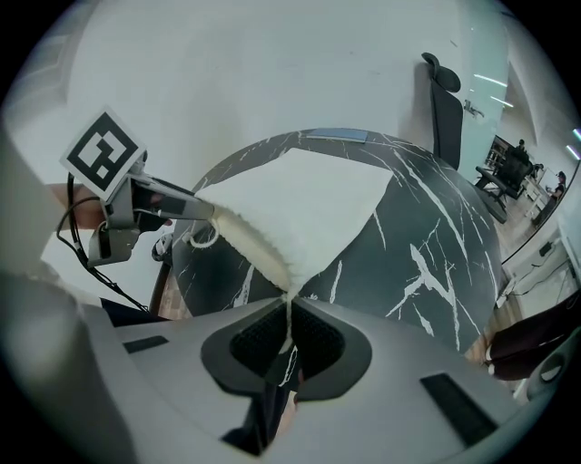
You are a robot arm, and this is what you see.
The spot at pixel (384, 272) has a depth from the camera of 5 in.
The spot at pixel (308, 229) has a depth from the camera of 6 in.
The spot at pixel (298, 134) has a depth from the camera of 20 in.
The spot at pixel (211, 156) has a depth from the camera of 23 in.
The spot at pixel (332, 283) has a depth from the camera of 5 in.
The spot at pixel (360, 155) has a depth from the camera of 12 in.
